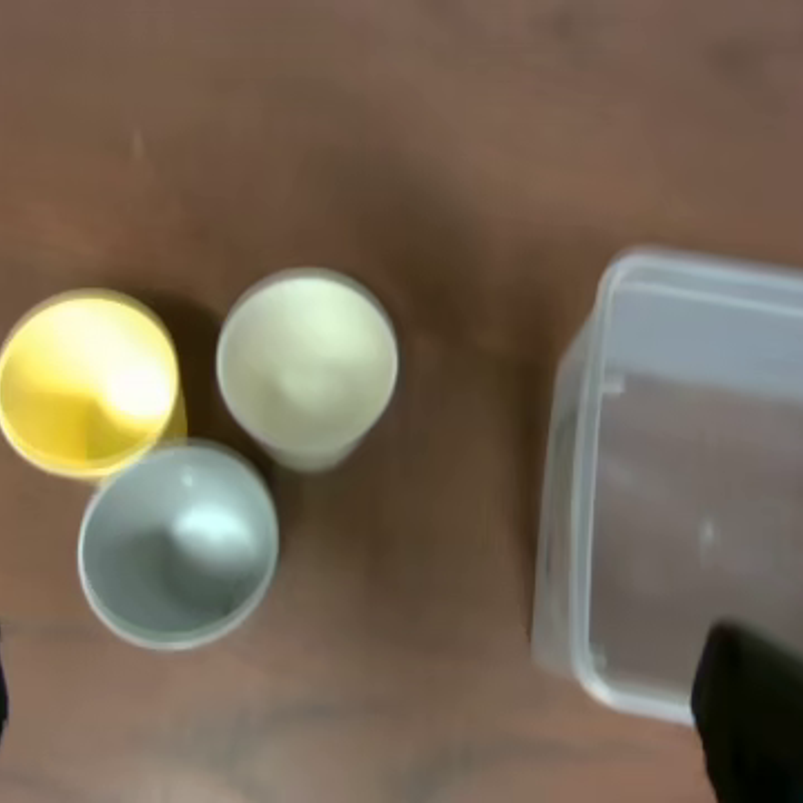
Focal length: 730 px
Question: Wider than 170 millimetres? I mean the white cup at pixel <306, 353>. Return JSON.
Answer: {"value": false}

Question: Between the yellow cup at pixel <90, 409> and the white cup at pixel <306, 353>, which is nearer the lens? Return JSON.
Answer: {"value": "white cup"}

